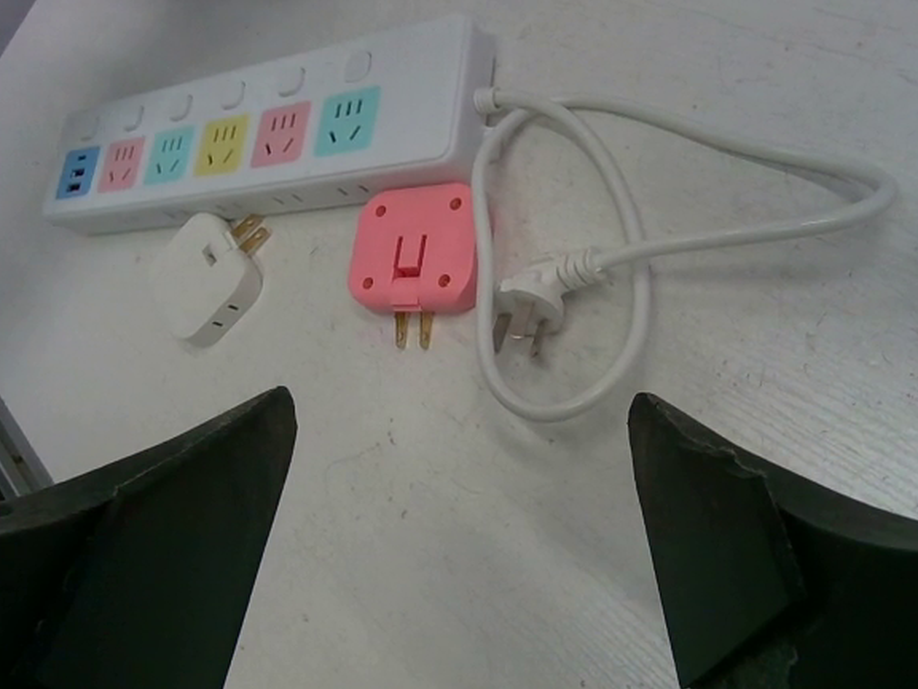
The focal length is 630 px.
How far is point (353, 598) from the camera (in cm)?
26.7
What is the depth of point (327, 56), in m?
0.32
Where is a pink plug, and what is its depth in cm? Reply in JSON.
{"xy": [413, 252], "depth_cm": 27.8}
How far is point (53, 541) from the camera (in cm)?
6.7
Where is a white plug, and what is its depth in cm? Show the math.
Position in the image: (204, 279)
Opposite edges: (166, 321), (261, 217)
Apparent size = √((261 − 166)² + (321 − 217)²) = 141 px
Actual size ≈ 7.7 cm
Distance = focal length × actual size ÷ apparent size = 630 × 7.7 ÷ 141 = 34.4 cm
